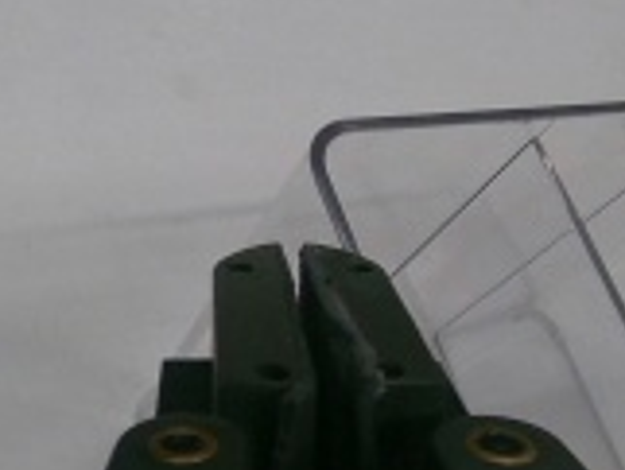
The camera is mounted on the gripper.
**Report the depth value at the point at [246, 71]. Answer in a sentence.**
The point at [246, 71] sits about 25 cm away.

**In this photo, does the point at [130, 60] lie less than 40 cm from the point the shot was taken from? Answer yes or no.**
Yes.

**Which sits in front relative to the camera, the point at [308, 5] or the point at [615, 227]? Answer in a sentence.**
I'd say the point at [615, 227].

**Find the depth of the point at [537, 363]. Answer in a sentence.**
It's roughly 23 cm from the lens.

